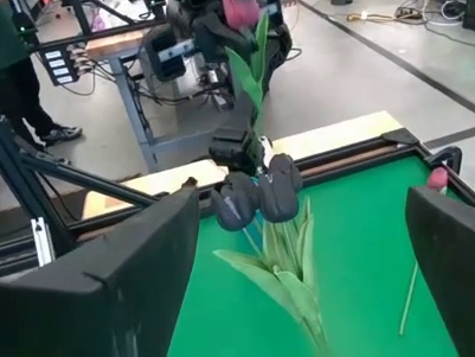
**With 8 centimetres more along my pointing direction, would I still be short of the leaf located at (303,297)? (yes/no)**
yes

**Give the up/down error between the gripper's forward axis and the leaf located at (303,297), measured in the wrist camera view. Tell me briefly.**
Should be 19.1 centimetres down.

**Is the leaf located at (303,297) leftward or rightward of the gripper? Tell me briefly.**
Right, no doubt.

